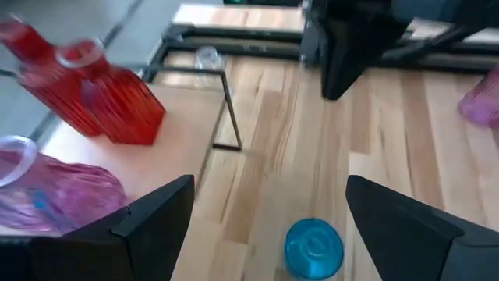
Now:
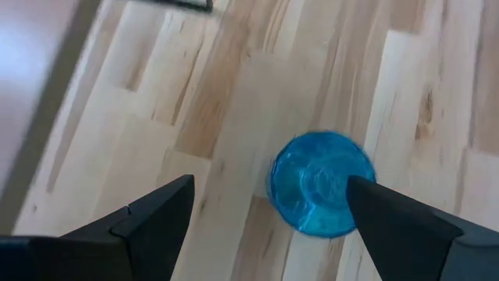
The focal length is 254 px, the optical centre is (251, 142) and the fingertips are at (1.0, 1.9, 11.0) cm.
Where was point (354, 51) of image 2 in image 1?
[330, 168]
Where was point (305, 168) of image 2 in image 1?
[302, 238]
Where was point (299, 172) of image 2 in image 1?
[299, 242]
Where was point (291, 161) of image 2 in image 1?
[295, 235]
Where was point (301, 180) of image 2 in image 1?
[301, 247]
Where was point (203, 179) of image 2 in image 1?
[242, 258]
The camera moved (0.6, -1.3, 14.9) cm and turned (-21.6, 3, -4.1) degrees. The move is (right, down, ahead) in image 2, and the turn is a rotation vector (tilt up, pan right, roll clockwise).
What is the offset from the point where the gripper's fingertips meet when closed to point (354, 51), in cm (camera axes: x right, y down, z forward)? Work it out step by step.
Match in image 1: (330, 168)
Lens distortion: small
Without the rotation = (330, 168) rotated by (21.6, -3, 4.1) degrees = (319, 76)
Parallax in x = 319 - 354 = -35 px
Pixels from centre = 319 - 251 = 68 px
Depth = (focal length * move right - pixels from centre * move ahead) / parallax = (254 * 0.6 - 68 * 14.9) / (-35) = (152.4 - 1013.2) / (-35) = -860.8 / (-35) = 24.6 cm
Right of the camera ≈ 10.1 cm
Down from the camera ≈ -8.8 cm
Offset = (right, down, depth) - fingertips = (10.1, -8.8, 24.6) - (1.0, 1.9, 11.0) = (9.1, -10.7, 13.6) cm
Between the fingers? no
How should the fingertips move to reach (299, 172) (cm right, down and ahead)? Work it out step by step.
Match in image 1: (299, 242)
Lens distortion: small
Without the rotation = (299, 242) rotated by (21.6, -3, 4.1) degrees = (279, 144)
Parallax in y = 144 - 172 = -28 px
Pixels from centre = 144 - 142 = 2 px
Depth = (focal length * move down - pixels from centre * move ahead) / parallax = (254 * (-1.3) - 2 * 14.9) / (-28) = (-330.2 - 29.8) / (-28) = -360 / (-28) = 12.9 cm
Right of the camera = (x - centre x) * depth / focal length = (299 - 251) * 12.9 / 254 = 2.4 cm
Down from the camera = (y - centre y) * depth / focal length = (172 - 142) * 12.9 / 254 = 1.5 cm
Offset = (right, down, depth) - fingertips = (2.4, 1.5, 12.9) - (1.0, 1.9, 11.0) = (1.4, -0.4, 1.9) cm
Between the fingers? no
